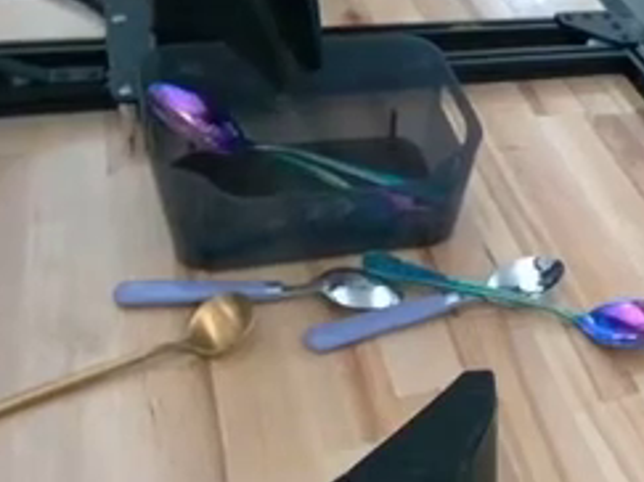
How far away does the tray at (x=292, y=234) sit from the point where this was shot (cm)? It's roughly 53.5 cm from the lens.
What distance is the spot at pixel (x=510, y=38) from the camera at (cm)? The spot at pixel (x=510, y=38) sits about 77.5 cm away.
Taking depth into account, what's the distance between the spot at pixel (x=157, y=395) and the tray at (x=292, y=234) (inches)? They're about 4.7 in apart.
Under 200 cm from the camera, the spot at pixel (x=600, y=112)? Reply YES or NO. YES
